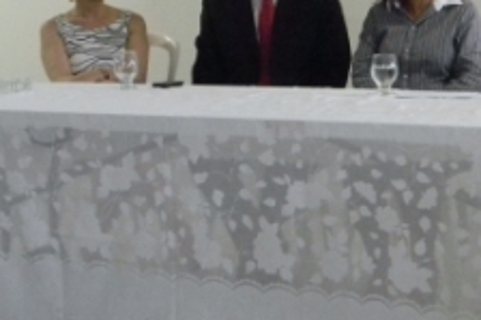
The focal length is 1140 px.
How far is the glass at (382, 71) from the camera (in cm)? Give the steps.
Edge pixels: (384, 53), (384, 94)
Actual size ≈ 12.3 cm
Apparent size = 94 - 53 = 41 px
Distance from the camera = focal length × actual size / apparent size = 1140 × 12.3 / 41 = 342.0 cm
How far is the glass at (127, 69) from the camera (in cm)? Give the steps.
Edge pixels: (125, 49), (125, 89)
Actual size ≈ 13.2 cm
Apparent size = 89 - 49 = 40 px
Distance from the camera = focal length × actual size / apparent size = 1140 × 13.2 / 40 = 376.2 cm
